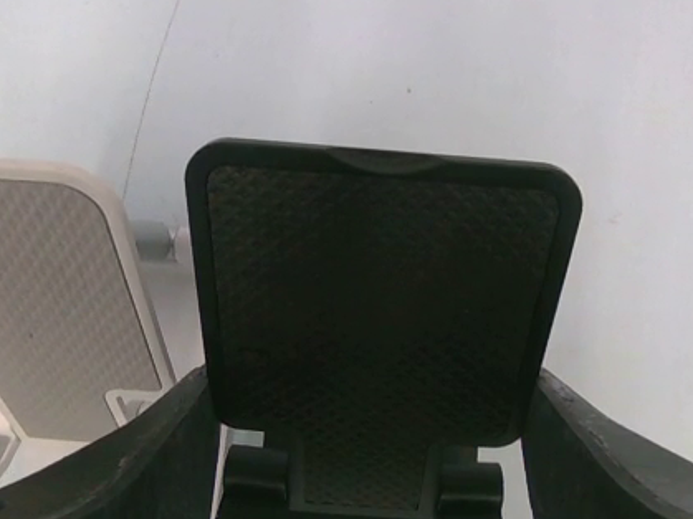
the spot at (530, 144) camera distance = 9 inches
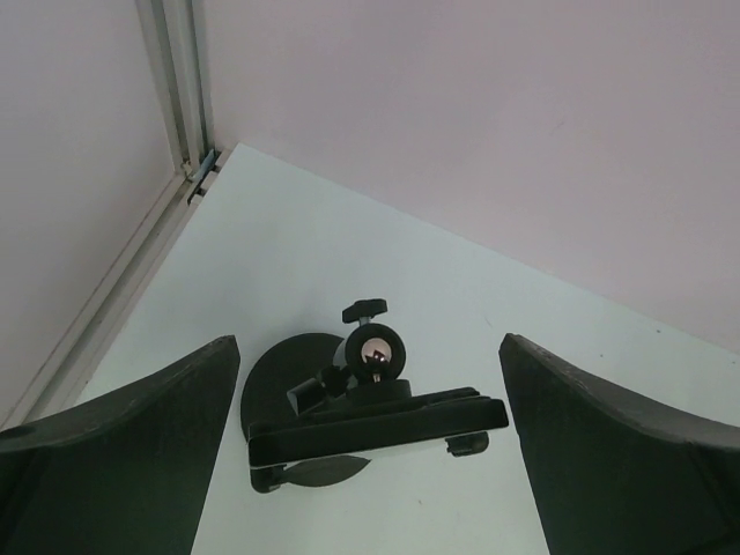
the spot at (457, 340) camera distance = 15 inches
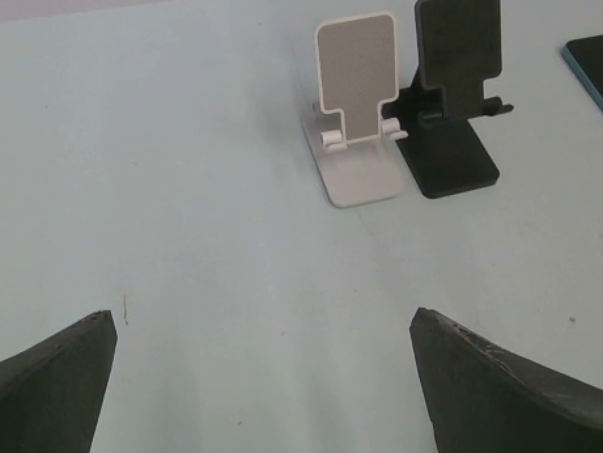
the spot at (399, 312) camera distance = 15 inches
